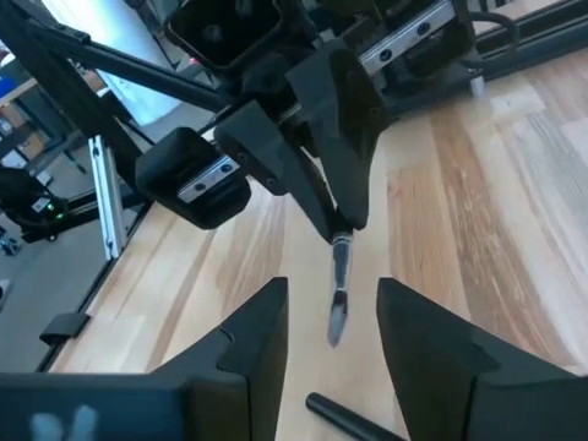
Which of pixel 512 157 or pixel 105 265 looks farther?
pixel 105 265

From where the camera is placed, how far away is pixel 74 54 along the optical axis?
0.424 m

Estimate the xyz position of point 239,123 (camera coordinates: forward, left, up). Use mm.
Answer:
(190, 26, 46)

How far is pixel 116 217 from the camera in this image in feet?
1.578

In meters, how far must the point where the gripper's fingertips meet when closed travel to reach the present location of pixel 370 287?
0.159

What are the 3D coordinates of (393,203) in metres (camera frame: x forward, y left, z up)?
(0.310, -0.077, 0.013)

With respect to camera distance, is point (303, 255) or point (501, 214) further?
point (303, 255)

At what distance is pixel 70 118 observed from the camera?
1.547 ft

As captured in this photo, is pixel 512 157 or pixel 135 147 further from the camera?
pixel 135 147

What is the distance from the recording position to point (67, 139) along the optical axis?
3.819m

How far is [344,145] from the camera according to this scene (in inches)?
6.66

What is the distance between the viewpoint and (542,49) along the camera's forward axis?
35.0 centimetres

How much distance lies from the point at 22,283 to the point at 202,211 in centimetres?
45.9

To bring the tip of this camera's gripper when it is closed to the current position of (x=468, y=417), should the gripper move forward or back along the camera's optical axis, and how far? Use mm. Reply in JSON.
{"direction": "back", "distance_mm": 48}

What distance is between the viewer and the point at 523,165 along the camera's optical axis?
275mm

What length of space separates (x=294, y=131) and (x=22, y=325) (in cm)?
43.9

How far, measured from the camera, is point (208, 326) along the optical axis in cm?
30.6

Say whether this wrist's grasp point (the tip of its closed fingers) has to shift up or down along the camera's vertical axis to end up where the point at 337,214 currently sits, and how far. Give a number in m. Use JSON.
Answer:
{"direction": "up", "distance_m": 0.021}

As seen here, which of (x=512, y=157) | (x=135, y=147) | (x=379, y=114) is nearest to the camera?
(x=379, y=114)

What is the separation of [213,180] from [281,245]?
4.79 inches

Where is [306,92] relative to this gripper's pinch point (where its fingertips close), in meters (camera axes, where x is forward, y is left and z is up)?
(0.067, 0.005, 0.075)

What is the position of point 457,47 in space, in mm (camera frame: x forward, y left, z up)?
(201, -83, 88)

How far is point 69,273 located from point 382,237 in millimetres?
413

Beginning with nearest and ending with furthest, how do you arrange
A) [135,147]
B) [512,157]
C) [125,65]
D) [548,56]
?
[512,157] → [548,56] → [125,65] → [135,147]

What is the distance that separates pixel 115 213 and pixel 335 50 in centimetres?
39.1

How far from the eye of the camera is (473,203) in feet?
0.891

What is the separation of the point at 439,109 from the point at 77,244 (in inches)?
19.66
